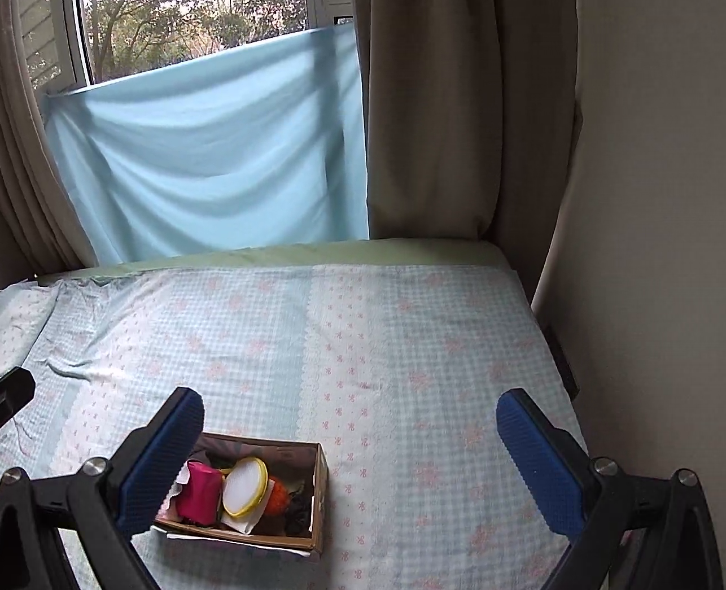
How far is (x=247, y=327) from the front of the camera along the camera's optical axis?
79.5cm

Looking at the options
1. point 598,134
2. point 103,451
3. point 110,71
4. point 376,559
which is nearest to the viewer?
point 376,559

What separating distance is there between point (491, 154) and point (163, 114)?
103.8 centimetres

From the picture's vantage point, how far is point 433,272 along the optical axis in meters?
0.890

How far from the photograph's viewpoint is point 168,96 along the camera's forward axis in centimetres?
86.8

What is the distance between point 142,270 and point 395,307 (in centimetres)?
83.0

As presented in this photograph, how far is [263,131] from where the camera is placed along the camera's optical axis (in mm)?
992

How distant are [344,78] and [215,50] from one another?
0.425 meters

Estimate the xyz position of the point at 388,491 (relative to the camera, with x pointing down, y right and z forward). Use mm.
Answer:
(326, 45, 511)

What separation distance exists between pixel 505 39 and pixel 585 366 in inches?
33.42

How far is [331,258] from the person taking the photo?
0.967 metres

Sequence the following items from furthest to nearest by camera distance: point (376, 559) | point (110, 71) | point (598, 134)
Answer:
point (110, 71), point (598, 134), point (376, 559)

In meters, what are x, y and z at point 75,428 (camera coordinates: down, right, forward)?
(0.322, -0.684, 0.569)

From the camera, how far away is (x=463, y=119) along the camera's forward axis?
742 millimetres

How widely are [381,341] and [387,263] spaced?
0.264 metres

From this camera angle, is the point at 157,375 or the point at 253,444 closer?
the point at 253,444

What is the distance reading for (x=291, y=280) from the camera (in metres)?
0.902

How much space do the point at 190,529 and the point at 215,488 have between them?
99 mm

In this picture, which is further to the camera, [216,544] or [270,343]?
[270,343]

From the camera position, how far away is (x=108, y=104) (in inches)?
33.01

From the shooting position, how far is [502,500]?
470mm

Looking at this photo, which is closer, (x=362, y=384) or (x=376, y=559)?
(x=376, y=559)

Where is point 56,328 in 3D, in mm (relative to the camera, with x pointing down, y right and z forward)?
(114, -1012, 810)
